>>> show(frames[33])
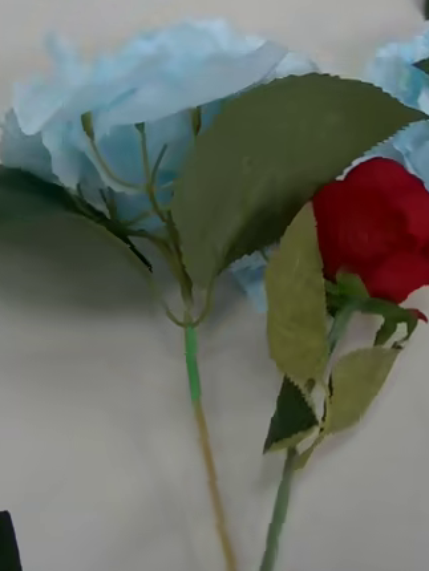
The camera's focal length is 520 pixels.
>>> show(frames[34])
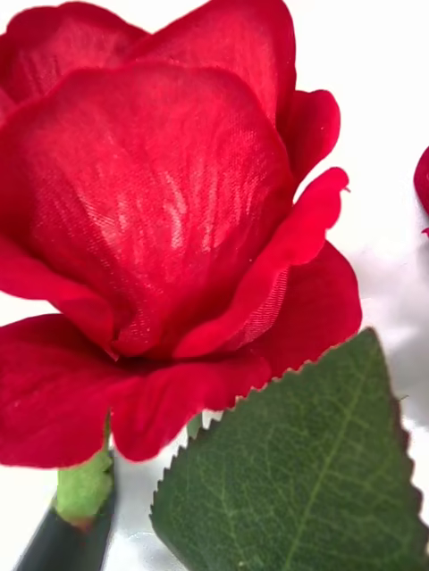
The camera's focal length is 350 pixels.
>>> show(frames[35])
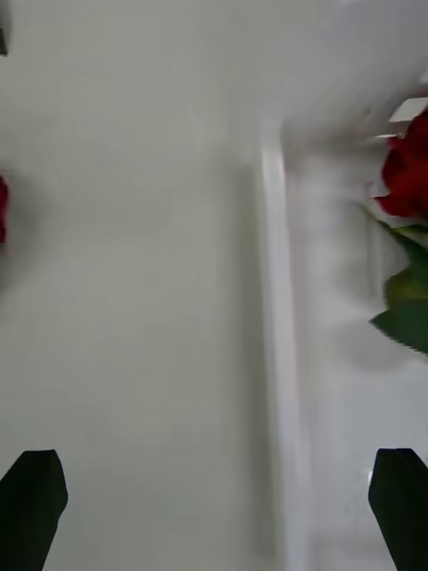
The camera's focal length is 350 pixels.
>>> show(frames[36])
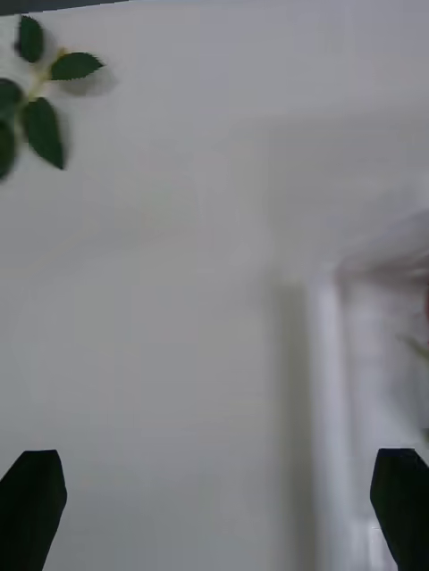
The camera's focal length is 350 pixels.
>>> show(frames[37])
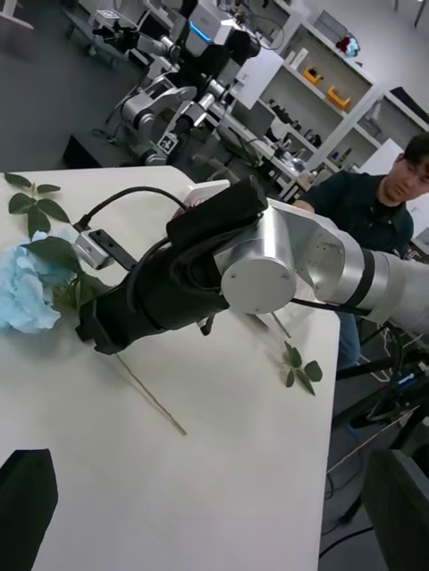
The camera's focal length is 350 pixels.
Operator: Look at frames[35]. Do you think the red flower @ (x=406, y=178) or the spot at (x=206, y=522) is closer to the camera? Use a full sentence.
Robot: Of the red flower @ (x=406, y=178) and the spot at (x=206, y=522), the shallower in depth is the red flower @ (x=406, y=178).
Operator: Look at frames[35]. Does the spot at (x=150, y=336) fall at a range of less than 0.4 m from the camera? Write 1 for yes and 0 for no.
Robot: 1
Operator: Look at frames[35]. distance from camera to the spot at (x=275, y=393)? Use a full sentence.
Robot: The depth of the spot at (x=275, y=393) is 0.244 m.
